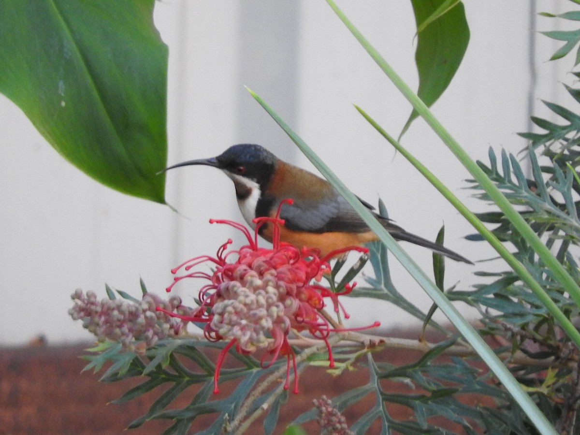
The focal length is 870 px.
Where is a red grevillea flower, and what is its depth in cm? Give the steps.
Location: (262, 295)
Edge pixels: (159, 307), (377, 325)
Apparent size = √((377 − 159)² + (325 − 307)²) = 219 px
Real size ≈ 9.1 cm
Distance = focal length × real size ÷ apparent size = 870 × 9.1 ÷ 219 = 36.2 cm
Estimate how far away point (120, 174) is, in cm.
39.0
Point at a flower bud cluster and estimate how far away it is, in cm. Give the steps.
Location: (128, 318)
Edge pixels: (68, 312), (185, 323)
Apparent size = √((185 − 68)² + (323 − 312)²) = 118 px
Real size ≈ 4.9 cm
Distance = focal length × real size ÷ apparent size = 870 × 4.9 ÷ 118 = 36.1 cm
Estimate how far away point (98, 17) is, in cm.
40.5
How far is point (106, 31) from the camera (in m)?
0.40
